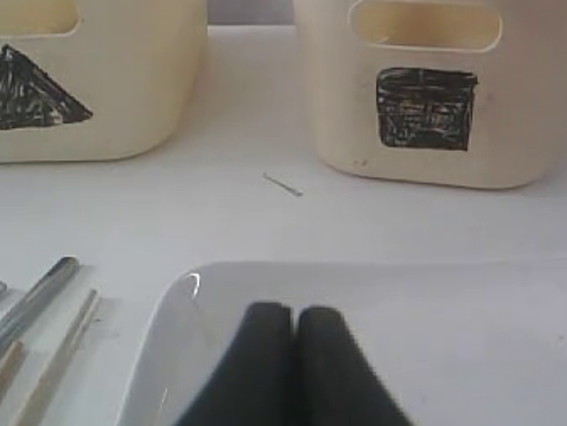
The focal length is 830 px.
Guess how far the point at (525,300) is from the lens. Estimated at 0.422m.
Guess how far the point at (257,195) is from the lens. Estimated at 0.527m.
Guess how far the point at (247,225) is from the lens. Estimated at 0.499m.
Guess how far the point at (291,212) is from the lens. Estimated at 0.509m.
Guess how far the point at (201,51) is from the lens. Estimated at 0.681m.
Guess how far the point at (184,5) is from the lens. Estimated at 0.578m.
